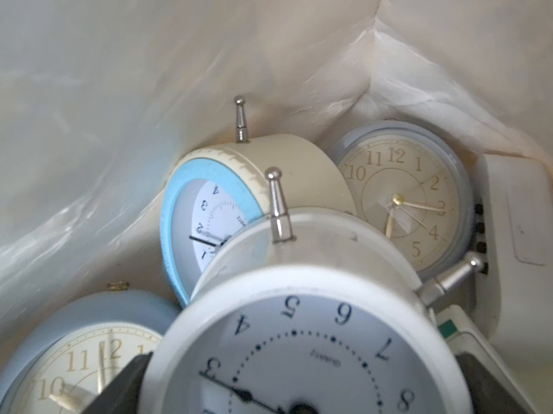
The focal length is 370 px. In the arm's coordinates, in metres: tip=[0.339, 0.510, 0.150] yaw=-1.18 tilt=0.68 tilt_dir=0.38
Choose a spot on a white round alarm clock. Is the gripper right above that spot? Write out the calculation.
White round alarm clock: at (300, 391)
Where the gripper would land: (307, 376)
Gap right in the picture ≈ -0.001 m
Gap up in the picture ≈ 0.002 m
Picture right, in the arm's axes = (cos(yaw), sin(yaw)) = (cos(-1.18), sin(-1.18)) = (0.381, -0.925)
Picture up, in the arm's axes = (-sin(yaw), cos(yaw)) = (0.925, 0.381)
Move = gap right * picture right + gap up * picture up = -0.001 * (0.381, -0.925) + 0.002 * (0.925, 0.381) = (0.001, 0.002) m
Target = tip + move = (0.339, 0.510) + (0.001, 0.002) = (0.340, 0.512) m
Length of the move = sqrt(0.001^2 + 0.002^2) = 0.002 m
Lined up (within 0.02 m)? 0.002 < 0.02, so yes
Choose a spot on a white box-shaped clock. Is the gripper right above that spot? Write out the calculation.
White box-shaped clock: at (526, 254)
Where the gripper would land: (307, 376)
Gap right in the picture ≈ 0.098 m
Gap up in the picture ≈ 0.030 m
Picture right, in the arm's axes = (cos(yaw), sin(yaw)) = (cos(-1.18), sin(-1.18)) = (0.381, -0.925)
Picture up, in the arm's axes = (-sin(yaw), cos(yaw)) = (0.925, 0.381)
Move = gap right * picture right + gap up * picture up = 0.098 * (0.381, -0.925) + 0.030 * (0.925, 0.381) = (0.065, -0.079) m
Target = tip + move = (0.339, 0.510) + (0.065, -0.079) = (0.404, 0.431) m
Length of the move = sqrt(0.065^2 + (-0.079)^2) = 0.102 m
Lined up (within 0.02 m)? 0.102 >= 0.02, so no
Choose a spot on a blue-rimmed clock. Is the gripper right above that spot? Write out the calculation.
Blue-rimmed clock: at (198, 217)
Where the gripper would land: (307, 376)
Gap right in the picture ≈ -0.047 m
Gap up in the picture ≈ 0.042 m
Picture right, in the arm's axes = (cos(yaw), sin(yaw)) = (cos(-1.18), sin(-1.18)) = (0.381, -0.925)
Picture up, in the arm's axes = (-sin(yaw), cos(yaw)) = (0.925, 0.381)
Move = gap right * picture right + gap up * picture up = -0.047 * (0.381, -0.925) + 0.042 * (0.925, 0.381) = (0.021, 0.059) m
Target = tip + move = (0.339, 0.510) + (0.021, 0.059) = (0.360, 0.569) m
Length of the move = sqrt(0.021^2 + 0.059^2) = 0.063 m
Lined up (within 0.02 m)? 0.063 >= 0.02, so no
